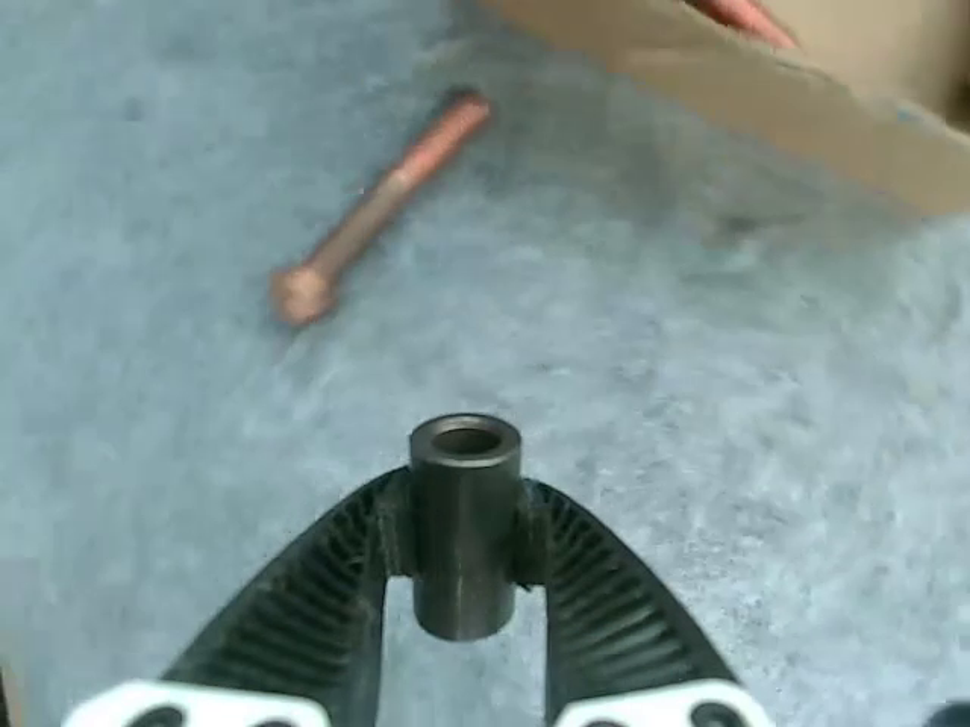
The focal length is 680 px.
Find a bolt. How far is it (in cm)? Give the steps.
Location: (379, 205)
Edges: (279, 315), (487, 101)
Span in the image = sqrt((487 - 279)^2 + (315 - 101)^2) = 298 px
True span ≈ 7.9 cm
Distance from the camera = focal length * true span / span in the image = 680 * 7.9 / 298 = 18.0 cm
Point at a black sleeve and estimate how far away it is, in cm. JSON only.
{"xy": [463, 532], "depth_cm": 11.0}
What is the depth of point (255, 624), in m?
0.086
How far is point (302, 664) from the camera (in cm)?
8.2
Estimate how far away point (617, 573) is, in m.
0.098
